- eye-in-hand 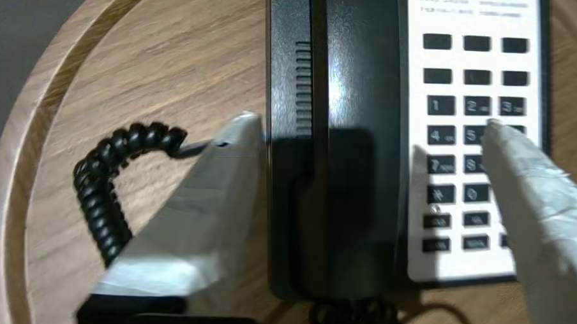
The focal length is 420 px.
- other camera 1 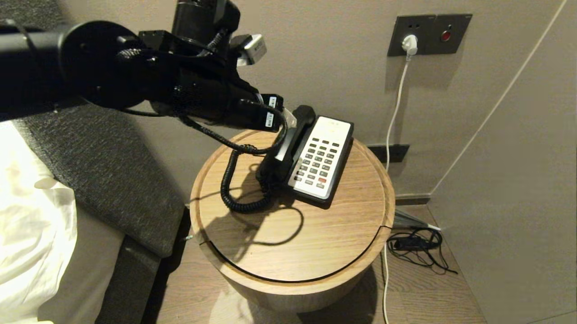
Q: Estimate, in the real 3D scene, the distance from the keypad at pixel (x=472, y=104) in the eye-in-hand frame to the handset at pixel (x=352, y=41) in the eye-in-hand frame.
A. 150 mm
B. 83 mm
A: B.
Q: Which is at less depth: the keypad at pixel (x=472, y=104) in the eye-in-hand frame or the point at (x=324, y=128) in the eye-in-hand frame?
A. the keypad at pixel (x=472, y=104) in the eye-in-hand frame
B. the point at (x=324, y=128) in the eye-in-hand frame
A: B.
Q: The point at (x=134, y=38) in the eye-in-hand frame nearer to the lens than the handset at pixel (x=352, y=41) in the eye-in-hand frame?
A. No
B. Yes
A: A.
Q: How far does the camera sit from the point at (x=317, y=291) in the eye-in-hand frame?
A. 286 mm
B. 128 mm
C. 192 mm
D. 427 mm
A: C.
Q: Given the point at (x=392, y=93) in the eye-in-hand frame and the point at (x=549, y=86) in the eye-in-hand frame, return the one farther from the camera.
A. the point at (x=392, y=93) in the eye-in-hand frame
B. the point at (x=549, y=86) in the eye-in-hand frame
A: B.
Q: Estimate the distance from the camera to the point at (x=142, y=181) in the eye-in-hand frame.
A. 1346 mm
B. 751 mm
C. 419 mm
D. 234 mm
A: D.
